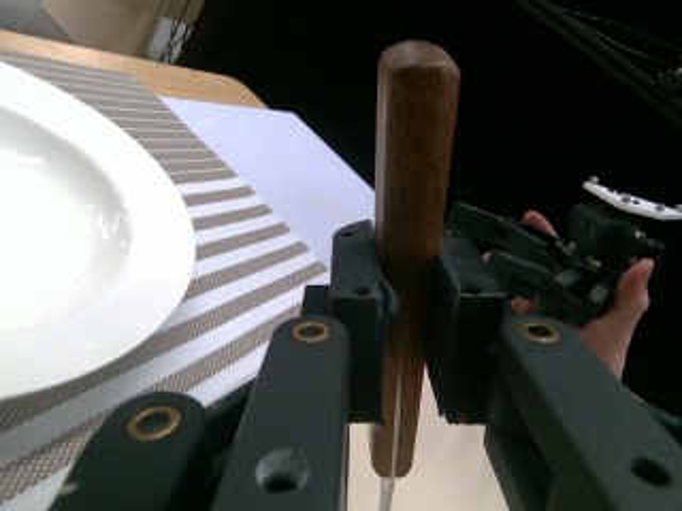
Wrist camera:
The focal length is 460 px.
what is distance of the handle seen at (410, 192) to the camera 8.3 cm
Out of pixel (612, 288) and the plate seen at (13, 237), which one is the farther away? pixel (612, 288)
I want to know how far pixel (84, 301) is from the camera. 19.9 cm
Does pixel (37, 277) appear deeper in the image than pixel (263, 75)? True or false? false
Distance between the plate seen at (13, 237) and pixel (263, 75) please 126.3 cm
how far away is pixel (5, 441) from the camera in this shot 16.3 cm
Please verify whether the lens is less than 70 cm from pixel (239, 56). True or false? false
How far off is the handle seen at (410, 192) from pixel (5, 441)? 17.2 cm
